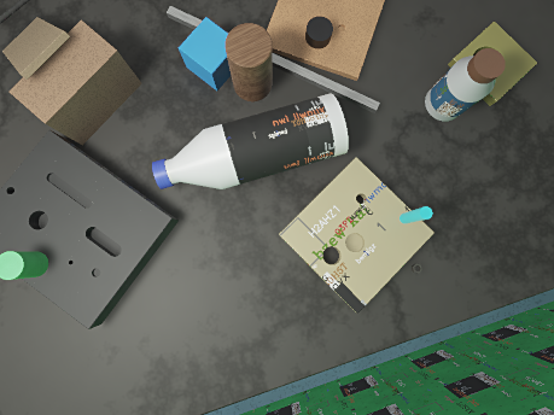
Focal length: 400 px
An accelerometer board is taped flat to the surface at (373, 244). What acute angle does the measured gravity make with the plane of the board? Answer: around 90°
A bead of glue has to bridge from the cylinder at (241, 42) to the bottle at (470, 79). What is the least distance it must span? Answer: around 18.3 centimeters
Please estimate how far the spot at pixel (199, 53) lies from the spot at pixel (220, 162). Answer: around 12.7 centimeters
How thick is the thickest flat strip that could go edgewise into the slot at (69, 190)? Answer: around 1.0 centimeters
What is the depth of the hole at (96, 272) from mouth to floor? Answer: around 0.5 centimeters
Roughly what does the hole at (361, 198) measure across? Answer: around 1.2 centimeters
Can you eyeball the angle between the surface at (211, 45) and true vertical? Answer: around 90°
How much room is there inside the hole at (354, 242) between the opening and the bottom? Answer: around 0.8 centimeters
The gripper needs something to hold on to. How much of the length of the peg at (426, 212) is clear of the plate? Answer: around 6.1 centimeters
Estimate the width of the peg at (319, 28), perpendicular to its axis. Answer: around 3.1 centimeters
